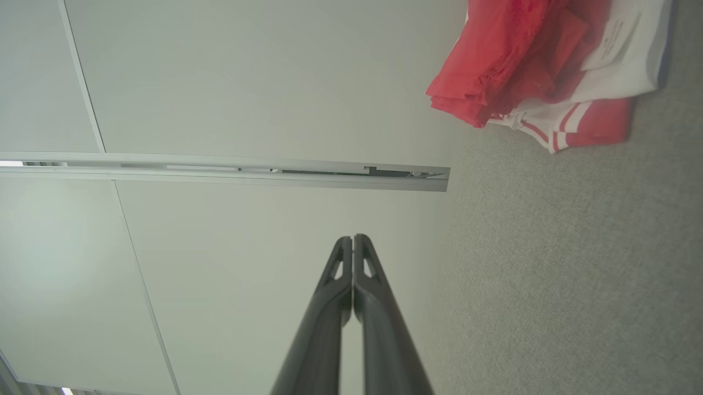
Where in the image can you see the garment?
(510, 54)

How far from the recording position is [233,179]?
0.77m

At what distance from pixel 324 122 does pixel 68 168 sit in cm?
74.9

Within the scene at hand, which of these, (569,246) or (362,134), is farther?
(362,134)

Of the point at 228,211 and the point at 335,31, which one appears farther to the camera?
the point at 228,211

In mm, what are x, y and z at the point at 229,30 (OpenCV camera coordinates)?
(-306, -474, 664)

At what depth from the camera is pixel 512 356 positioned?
234 mm

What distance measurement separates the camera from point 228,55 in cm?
68.1

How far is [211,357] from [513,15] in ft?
3.88

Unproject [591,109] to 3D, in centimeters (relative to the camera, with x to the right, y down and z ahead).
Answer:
(15.9, -7.3, 17.3)

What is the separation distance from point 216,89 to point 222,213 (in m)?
0.34

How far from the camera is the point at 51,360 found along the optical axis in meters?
0.98

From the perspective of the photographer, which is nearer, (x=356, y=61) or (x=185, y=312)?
(x=356, y=61)

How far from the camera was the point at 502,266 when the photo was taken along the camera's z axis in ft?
0.86

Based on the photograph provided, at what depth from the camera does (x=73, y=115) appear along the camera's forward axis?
0.70 meters

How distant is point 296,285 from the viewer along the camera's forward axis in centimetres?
87.5

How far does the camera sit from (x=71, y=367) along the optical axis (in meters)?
0.99

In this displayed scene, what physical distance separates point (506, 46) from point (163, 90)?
0.81m
